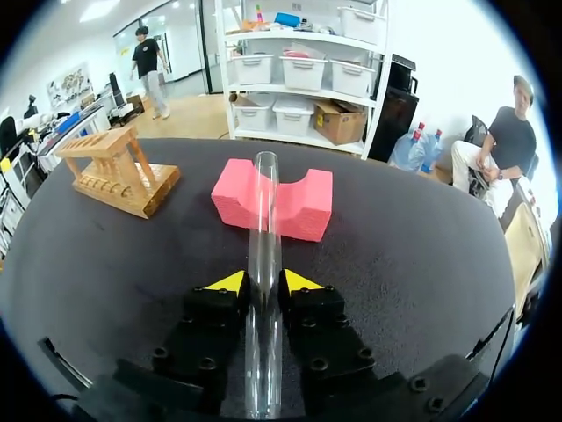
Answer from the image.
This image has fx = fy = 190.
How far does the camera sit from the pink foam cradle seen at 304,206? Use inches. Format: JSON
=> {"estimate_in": 4.7}
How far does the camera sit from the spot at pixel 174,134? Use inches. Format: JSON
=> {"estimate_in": 75.4}
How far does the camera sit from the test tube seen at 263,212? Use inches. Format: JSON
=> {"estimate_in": 5.3}
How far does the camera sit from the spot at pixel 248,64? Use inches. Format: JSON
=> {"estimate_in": 39.6}
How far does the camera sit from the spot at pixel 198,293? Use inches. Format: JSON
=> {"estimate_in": 2.8}
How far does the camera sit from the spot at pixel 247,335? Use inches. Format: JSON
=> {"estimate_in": 3.4}
